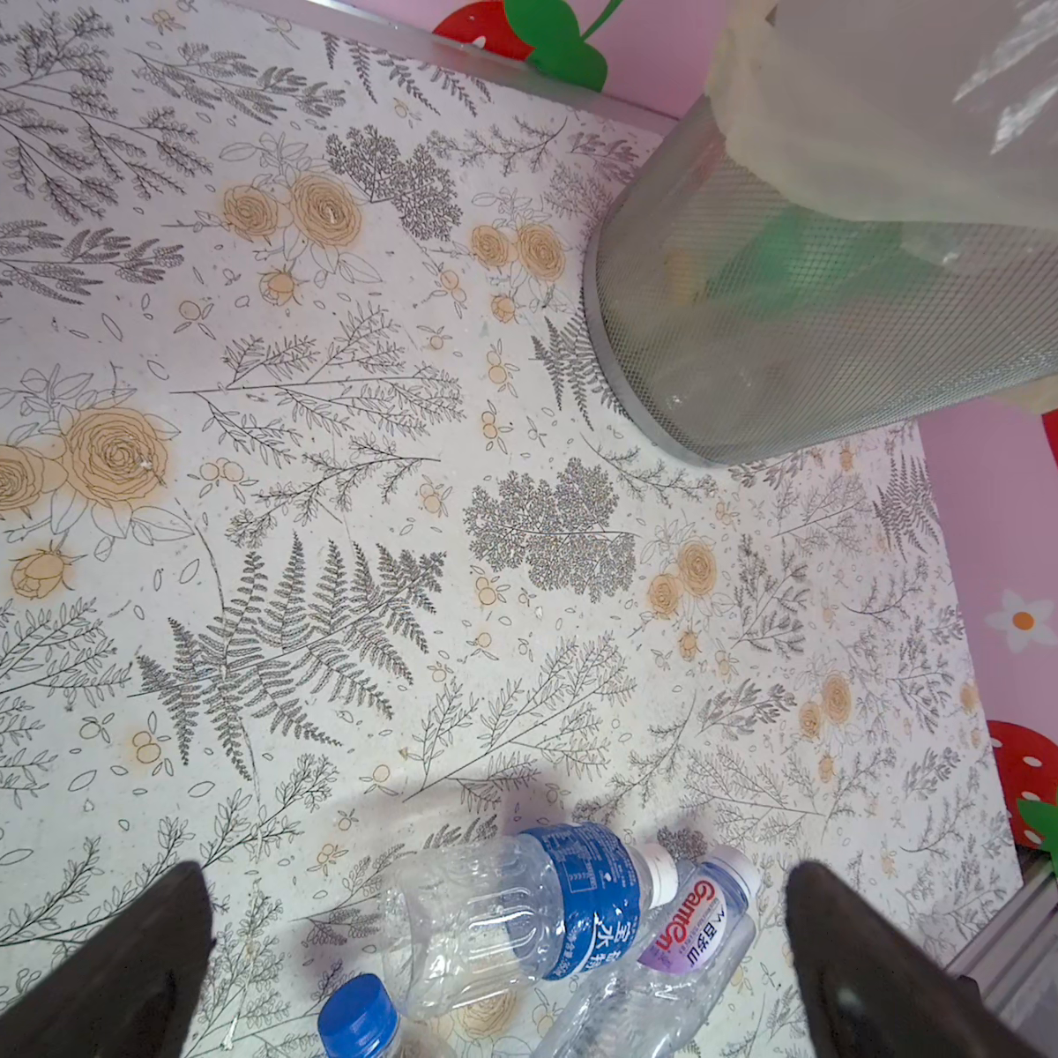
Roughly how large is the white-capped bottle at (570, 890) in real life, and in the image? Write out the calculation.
Real size ~ 15.8 cm
Edge pixels: (382, 948), (673, 860)
Size in the image = sqrt((673 - 382)**2 + (948 - 860)**2) = 304 px
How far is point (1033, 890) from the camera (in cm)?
59.4
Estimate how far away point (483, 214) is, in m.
0.39
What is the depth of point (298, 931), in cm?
27.4
